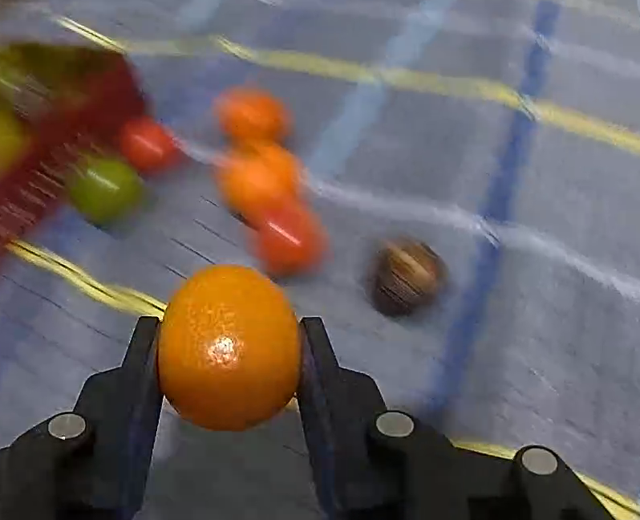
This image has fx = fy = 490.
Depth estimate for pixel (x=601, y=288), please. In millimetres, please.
About 203 millimetres from the camera.

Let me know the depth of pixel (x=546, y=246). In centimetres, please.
22.0 centimetres from the camera.

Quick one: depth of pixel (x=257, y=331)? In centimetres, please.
The camera is 10.2 centimetres from pixel (x=257, y=331).

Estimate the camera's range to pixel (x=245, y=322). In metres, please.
The camera is 0.102 metres from pixel (x=245, y=322).

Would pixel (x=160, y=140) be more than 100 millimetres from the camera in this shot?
yes

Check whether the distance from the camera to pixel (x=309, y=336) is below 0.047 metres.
no

